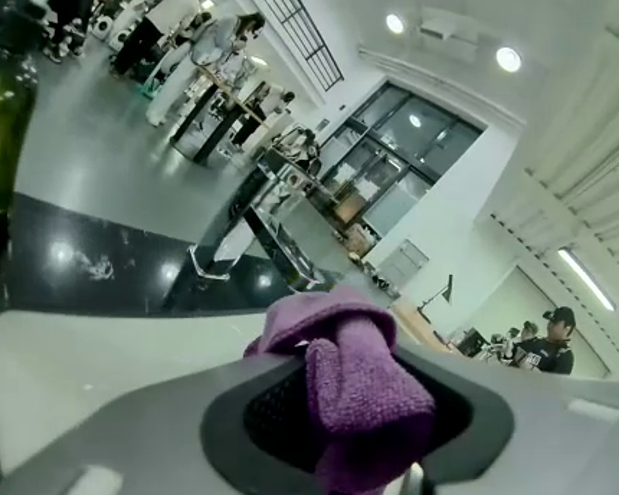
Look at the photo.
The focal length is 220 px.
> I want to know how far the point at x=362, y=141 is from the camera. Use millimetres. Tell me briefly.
The camera is separated from the point at x=362, y=141 by 5256 mm.
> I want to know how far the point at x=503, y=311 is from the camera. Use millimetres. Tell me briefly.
The camera is separated from the point at x=503, y=311 by 2945 mm.
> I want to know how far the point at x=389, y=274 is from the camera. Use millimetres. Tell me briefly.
The camera is separated from the point at x=389, y=274 by 4089 mm.
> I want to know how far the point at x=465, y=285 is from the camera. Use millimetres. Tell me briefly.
The camera is separated from the point at x=465, y=285 by 3358 mm.
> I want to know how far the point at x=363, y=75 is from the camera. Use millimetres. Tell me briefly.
The camera is separated from the point at x=363, y=75 by 5180 mm.
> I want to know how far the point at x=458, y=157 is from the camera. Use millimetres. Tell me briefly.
The camera is separated from the point at x=458, y=157 by 4000 mm.
